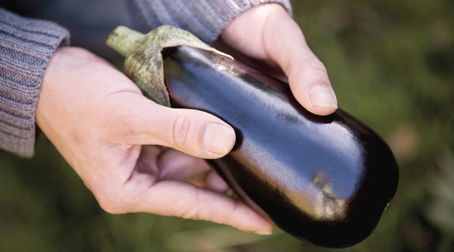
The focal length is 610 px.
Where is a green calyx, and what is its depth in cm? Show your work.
Pixel: (151, 56)
Endpoints: (109, 46), (230, 56)
Apparent span = √((230 - 109)² + (56 - 46)²) = 121 px
Actual span ≈ 7.4 cm
Depth = focal length × actual span / apparent span = 610 × 7.4 / 121 = 37.3 cm
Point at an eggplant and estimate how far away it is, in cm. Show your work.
Pixel: (288, 151)
Endpoints: (162, 51), (377, 222)
Apparent span = √((377 - 162)² + (222 - 51)²) = 275 px
Actual span ≈ 15.0 cm
Depth = focal length × actual span / apparent span = 610 × 15.0 / 275 = 33.3 cm
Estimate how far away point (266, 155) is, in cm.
33.3
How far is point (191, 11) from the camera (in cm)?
42.5
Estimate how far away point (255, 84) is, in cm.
35.2
